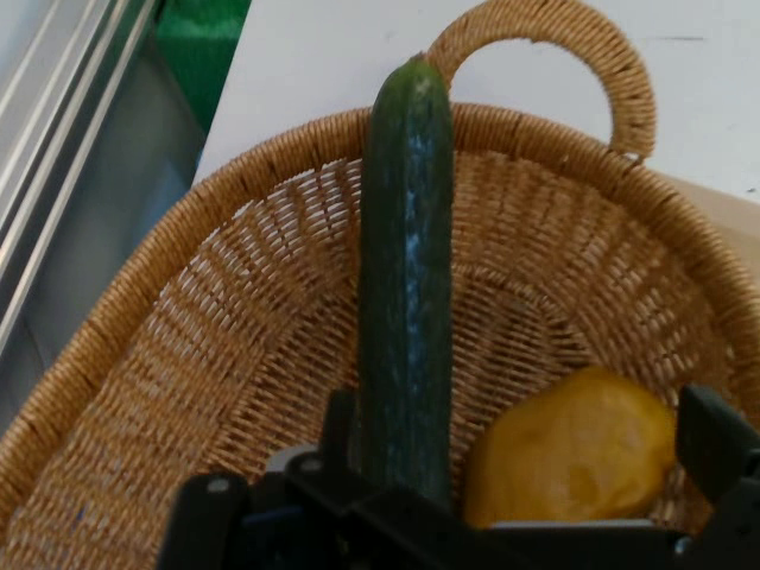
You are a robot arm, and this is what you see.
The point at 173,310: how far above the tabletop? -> roughly 7.9 centimeters
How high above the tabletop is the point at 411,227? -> roughly 11.2 centimeters
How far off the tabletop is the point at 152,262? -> roughly 10.3 centimeters
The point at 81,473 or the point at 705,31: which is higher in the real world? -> the point at 81,473
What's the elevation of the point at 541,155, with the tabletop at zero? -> roughly 8.4 centimeters
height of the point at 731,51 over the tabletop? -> roughly 0.0 centimeters
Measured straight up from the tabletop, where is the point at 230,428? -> roughly 4.1 centimeters
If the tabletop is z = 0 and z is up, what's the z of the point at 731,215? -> roughly 1.8 centimeters
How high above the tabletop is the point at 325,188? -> roughly 7.4 centimeters
